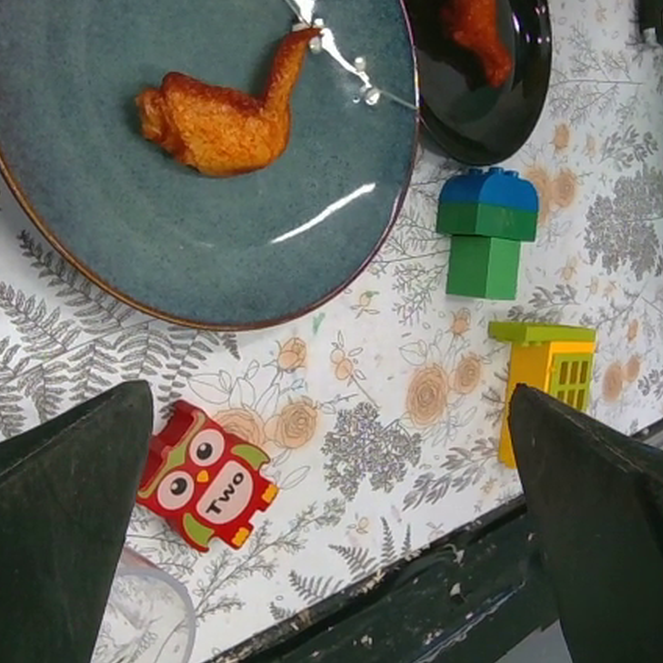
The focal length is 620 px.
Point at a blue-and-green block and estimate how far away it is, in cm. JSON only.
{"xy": [482, 263], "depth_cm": 38.1}
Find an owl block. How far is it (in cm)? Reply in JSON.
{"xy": [204, 483], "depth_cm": 28.3}
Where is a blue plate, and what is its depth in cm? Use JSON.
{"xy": [72, 25], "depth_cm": 22.8}
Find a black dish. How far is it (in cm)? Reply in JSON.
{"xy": [479, 122], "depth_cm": 38.7}
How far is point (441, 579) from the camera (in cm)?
44.6
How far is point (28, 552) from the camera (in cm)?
9.1
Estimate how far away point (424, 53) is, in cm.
35.8
